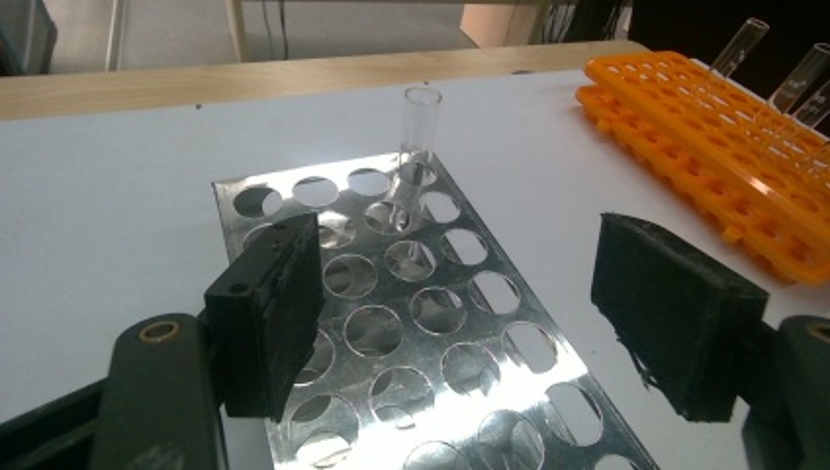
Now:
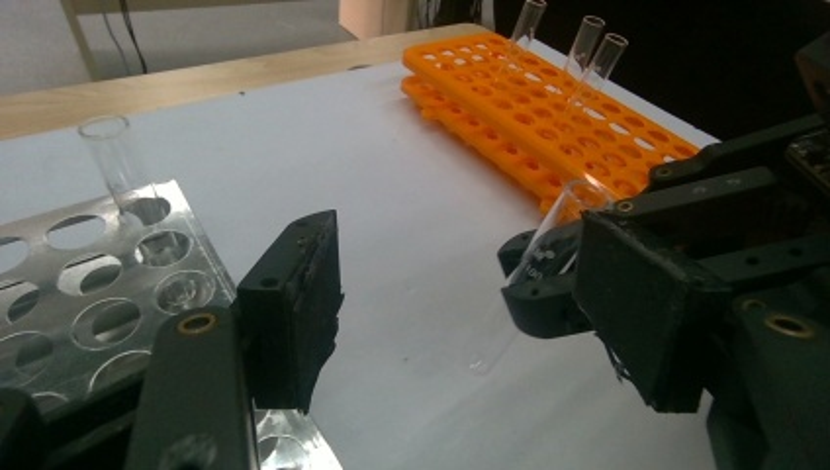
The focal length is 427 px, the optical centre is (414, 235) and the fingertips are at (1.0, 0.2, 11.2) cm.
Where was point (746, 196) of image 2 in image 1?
out of view
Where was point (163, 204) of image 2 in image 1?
[429, 170]
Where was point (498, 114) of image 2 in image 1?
[687, 133]
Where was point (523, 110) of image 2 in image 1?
[713, 133]
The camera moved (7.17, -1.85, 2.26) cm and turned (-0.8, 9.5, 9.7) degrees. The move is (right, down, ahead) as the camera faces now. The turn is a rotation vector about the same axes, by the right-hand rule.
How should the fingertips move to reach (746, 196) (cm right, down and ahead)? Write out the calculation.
Same point in image 1: out of view, so can't triangulate
Depth ≈ 13.8 cm
Right of the camera ≈ 10.9 cm
Down from the camera ≈ -1.3 cm
Offset = (right, down, depth) - fingertips = (10.9, -1.3, 13.8) - (1.0, 0.2, 11.2) = (9.9, -1.5, 2.6) cm
Between the fingers? no
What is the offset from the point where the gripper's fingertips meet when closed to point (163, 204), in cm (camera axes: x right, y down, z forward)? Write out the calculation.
Same point in image 1: (429, 170)
Lens distortion: small
Without the rotation = (429, 170) rotated by (0.8, -9.5, -9.7) degrees = (346, 168)
Disparity in x = 346 - 163 = 183 px
Pixels from centre = 346 - 414 = -68 px
Depth = (focal length · move right - pixels from centre · move ahead) / disparity = (427 · 7.17 - (-68) · 2.26) / 183 = (3061.59 - (-153.68)) / 183 = 3215.27 / 183 = 17.6 cm
Right of the camera = (x - centre x) · depth / focal length = (163 - 414) · 17.6 / 427 = -10.3 cm
Down from the camera = (y - centre y) · depth / focal length = (204 - 235) · 17.6 / 427 = -1.3 cm
Offset = (right, down, depth) - fingertips = (-10.3, -1.3, 17.6) - (1.0, 0.2, 11.2) = (-11.3, -1.5, 6.4) cm
Between the fingers? no
